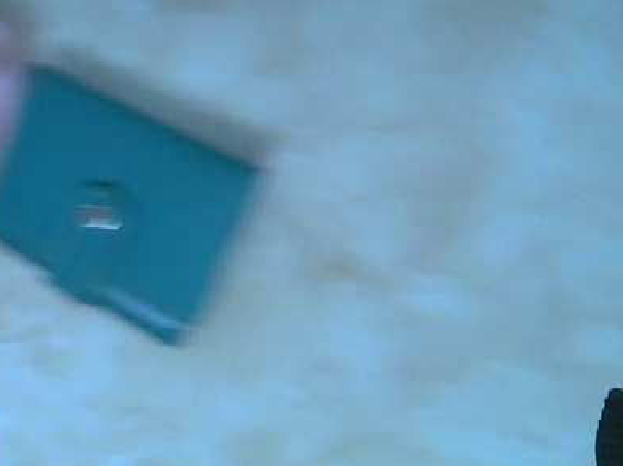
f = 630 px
Question: i need the depth for the point at (455, 442)
Reply in plain English.
Answer: 9.6 in.

Question: From the camera, how far is the teal pouch at (119, 205)? Reply in plain English.
Answer: Roughly 9.6 in from the viewpoint.

